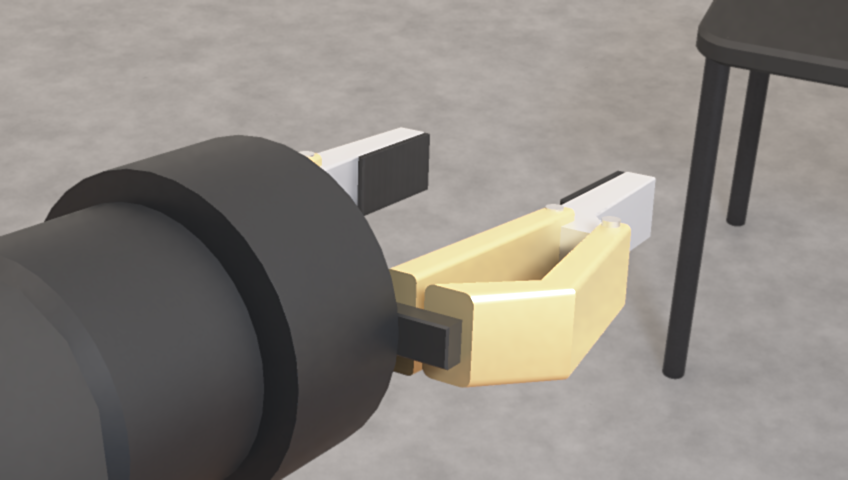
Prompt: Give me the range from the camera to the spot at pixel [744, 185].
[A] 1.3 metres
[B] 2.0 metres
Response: [B] 2.0 metres

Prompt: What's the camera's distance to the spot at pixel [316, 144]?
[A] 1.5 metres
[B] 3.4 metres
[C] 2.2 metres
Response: [C] 2.2 metres

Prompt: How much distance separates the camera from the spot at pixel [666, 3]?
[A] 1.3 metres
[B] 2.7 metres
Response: [B] 2.7 metres

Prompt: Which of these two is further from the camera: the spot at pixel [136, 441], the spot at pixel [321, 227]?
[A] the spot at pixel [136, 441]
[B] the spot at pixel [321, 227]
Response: [B] the spot at pixel [321, 227]

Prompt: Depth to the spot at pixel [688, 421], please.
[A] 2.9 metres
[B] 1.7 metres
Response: [B] 1.7 metres

